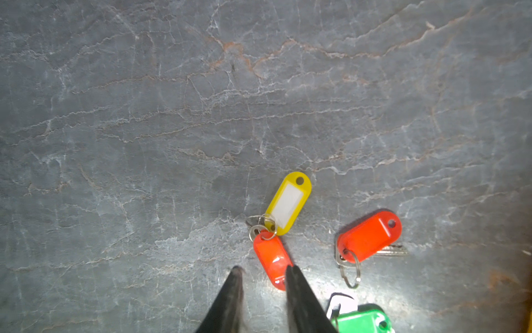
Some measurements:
how much further forward from the jaw tips to the red-tagged key at [377, 231]
I need it in millimetres. Just the number.
=> 41
Left of the end effector or right of it, where's the red-tagged key at [377, 231]?
=> right
